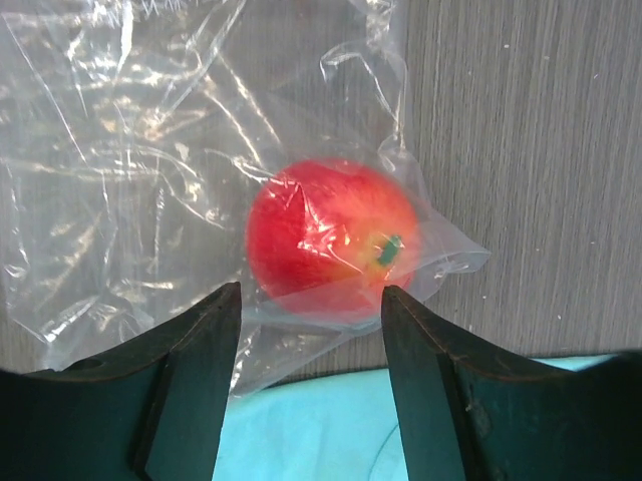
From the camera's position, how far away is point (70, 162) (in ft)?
0.67

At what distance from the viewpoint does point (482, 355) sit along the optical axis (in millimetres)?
79

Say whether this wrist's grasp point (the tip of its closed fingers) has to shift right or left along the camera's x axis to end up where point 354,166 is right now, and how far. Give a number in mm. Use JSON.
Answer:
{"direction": "right", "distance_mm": 20}

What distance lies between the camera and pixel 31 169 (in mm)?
202

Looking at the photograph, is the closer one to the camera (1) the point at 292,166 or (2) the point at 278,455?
(1) the point at 292,166

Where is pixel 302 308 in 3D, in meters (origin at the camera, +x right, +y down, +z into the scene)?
(-0.006, 0.028, 0.174)

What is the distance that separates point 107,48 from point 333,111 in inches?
4.77

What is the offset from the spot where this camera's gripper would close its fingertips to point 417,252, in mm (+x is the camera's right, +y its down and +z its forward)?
(45, -15, 17)

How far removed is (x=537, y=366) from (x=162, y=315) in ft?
0.65

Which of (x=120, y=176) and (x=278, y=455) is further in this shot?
(x=278, y=455)

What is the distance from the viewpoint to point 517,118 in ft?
0.78

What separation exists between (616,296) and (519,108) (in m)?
0.15

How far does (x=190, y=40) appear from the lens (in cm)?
20.5

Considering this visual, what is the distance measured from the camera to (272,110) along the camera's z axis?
21.6 cm

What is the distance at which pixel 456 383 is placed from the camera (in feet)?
0.23

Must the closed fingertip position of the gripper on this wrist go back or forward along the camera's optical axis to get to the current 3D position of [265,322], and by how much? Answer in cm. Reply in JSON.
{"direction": "forward", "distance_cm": 8.1}

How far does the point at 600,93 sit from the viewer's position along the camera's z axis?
0.802ft

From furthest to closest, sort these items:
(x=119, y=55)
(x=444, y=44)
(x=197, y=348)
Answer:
1. (x=444, y=44)
2. (x=119, y=55)
3. (x=197, y=348)

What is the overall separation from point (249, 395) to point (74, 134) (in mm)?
172

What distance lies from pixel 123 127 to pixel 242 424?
0.18 metres

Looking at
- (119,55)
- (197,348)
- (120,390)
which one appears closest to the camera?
(120,390)

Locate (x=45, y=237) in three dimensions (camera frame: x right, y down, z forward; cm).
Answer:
(-14.3, -0.4, 20.7)

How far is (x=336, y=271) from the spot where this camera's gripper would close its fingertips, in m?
0.02

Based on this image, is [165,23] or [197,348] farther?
[165,23]

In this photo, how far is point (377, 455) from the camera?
249 mm

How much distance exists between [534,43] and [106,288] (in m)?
0.29

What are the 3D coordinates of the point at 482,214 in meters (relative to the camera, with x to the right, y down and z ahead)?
(0.103, -0.019, 0.243)
